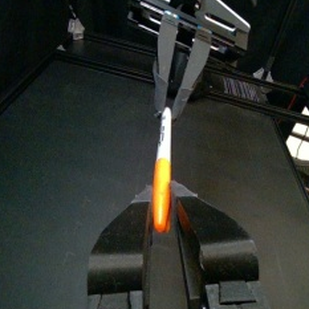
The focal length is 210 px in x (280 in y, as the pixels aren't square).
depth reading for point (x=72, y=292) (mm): 295
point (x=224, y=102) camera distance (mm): 700
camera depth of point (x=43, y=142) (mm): 459
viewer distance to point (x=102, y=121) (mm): 537
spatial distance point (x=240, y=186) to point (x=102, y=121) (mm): 359
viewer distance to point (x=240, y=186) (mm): 479
